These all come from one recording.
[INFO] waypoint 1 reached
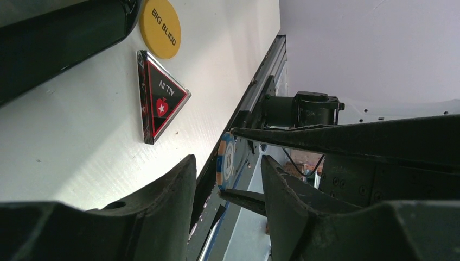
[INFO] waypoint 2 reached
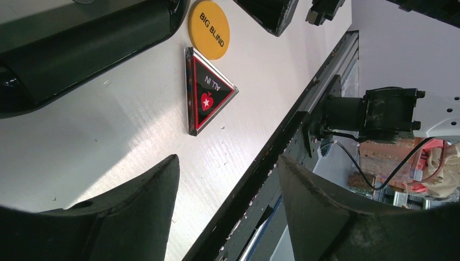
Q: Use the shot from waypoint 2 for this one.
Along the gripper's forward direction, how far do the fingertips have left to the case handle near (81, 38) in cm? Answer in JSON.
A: {"estimate_cm": 2.4}
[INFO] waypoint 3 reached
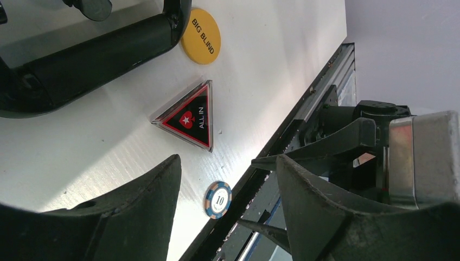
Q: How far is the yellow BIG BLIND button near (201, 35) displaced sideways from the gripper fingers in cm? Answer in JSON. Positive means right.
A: {"right_cm": -2.5}
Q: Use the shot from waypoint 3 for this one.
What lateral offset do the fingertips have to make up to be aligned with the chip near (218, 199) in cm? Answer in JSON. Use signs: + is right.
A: {"right_cm": -1.2}
